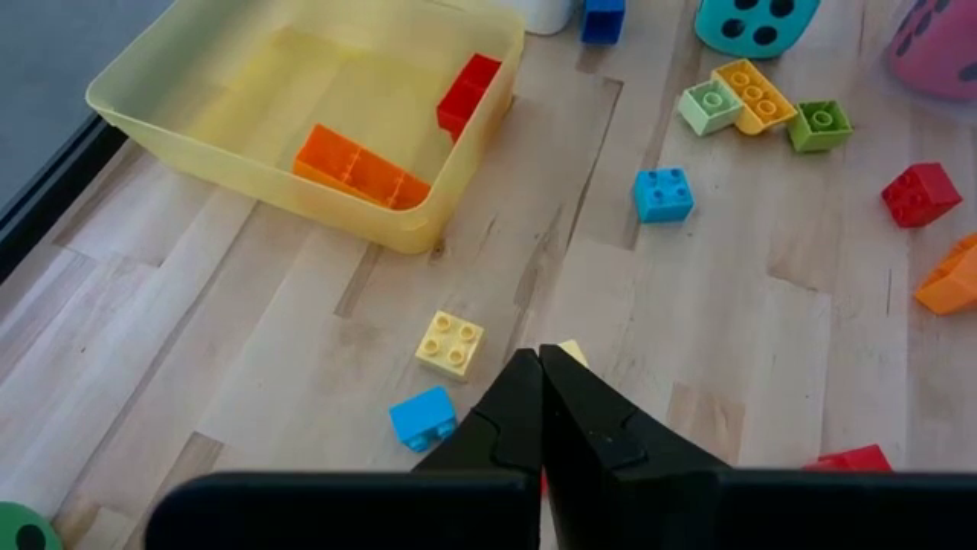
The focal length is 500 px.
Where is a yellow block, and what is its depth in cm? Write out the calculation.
Position in the image: (451, 342)
Opposite edges: (439, 368), (461, 317)
Size in pixels = sqrt((461 - 439)^2 + (368 - 317)^2) = 56 px
True size: about 3.3 cm
Depth = focal length * true size / size in pixels = 500 * 3.3 / 56 = 29.5 cm
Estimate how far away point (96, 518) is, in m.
0.275
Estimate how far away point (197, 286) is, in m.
0.336
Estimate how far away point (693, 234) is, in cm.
34.7
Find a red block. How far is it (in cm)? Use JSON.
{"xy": [467, 92], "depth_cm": 35.5}
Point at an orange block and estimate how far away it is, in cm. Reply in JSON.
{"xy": [359, 165], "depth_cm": 31.7}
